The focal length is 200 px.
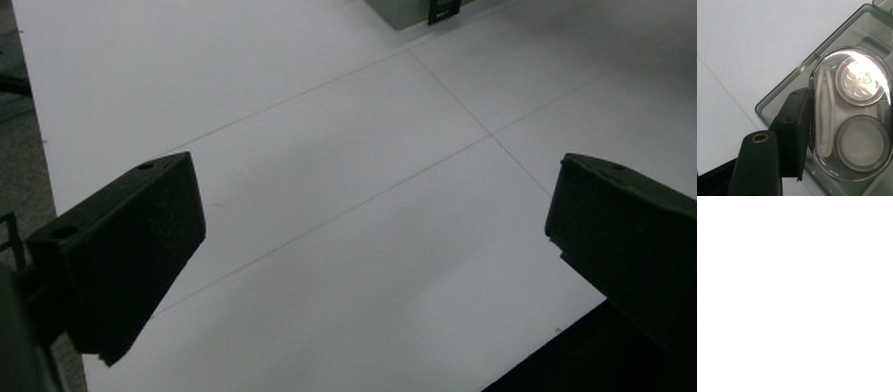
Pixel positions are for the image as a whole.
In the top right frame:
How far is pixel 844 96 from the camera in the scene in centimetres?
7.9

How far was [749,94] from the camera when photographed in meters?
0.218

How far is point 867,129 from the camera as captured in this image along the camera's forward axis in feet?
0.252

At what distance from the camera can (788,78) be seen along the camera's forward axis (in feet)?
0.525

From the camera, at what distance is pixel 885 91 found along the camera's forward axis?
0.080 m

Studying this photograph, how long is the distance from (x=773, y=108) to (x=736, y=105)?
4.2 centimetres

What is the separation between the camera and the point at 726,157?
20.0 centimetres

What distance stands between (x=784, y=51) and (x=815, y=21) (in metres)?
0.049

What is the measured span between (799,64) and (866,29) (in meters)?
0.080

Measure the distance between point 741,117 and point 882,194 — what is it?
0.145 meters

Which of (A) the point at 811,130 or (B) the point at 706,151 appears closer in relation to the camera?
(A) the point at 811,130

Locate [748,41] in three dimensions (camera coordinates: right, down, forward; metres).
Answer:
(-0.053, -0.066, 0.245)

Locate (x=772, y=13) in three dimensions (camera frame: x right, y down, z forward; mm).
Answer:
(-27, -103, 251)

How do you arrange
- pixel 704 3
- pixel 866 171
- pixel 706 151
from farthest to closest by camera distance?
pixel 704 3, pixel 706 151, pixel 866 171

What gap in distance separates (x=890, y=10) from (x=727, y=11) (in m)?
0.205

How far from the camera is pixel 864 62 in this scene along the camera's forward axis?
82 mm

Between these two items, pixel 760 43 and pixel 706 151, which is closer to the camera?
pixel 706 151

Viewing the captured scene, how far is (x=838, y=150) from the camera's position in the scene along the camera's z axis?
0.259 feet

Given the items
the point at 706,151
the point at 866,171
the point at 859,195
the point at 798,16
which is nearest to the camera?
the point at 866,171

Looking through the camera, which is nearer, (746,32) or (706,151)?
(706,151)

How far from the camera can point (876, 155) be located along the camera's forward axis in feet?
0.248

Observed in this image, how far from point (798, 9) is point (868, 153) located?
0.684ft

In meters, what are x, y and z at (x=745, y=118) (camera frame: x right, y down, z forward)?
(-0.047, 0.020, 0.208)
